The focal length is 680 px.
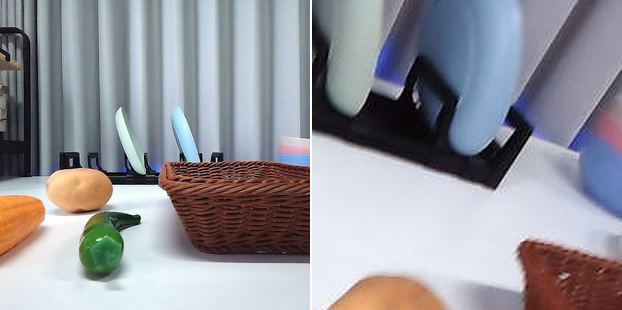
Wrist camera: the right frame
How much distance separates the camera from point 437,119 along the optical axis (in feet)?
2.289

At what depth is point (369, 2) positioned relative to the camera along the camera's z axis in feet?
1.810

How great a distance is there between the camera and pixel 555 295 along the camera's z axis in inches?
17.21

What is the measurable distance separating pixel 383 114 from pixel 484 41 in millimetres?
136

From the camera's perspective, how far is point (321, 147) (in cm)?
59.7

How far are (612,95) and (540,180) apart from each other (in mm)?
253

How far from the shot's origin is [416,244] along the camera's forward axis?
53.6cm

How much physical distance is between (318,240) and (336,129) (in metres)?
0.187

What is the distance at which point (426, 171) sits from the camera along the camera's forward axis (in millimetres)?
684

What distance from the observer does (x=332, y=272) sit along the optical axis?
43.6 cm

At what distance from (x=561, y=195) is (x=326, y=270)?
0.465 metres

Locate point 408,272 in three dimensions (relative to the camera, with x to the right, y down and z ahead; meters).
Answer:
(-0.042, 0.085, 0.491)

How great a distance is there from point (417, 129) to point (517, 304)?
0.803 feet

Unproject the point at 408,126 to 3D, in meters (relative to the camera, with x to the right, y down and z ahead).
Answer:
(-0.060, -0.030, 0.709)

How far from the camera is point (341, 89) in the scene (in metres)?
0.602

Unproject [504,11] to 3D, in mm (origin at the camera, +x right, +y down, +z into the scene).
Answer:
(31, -124, 617)

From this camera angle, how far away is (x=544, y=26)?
93.1 cm
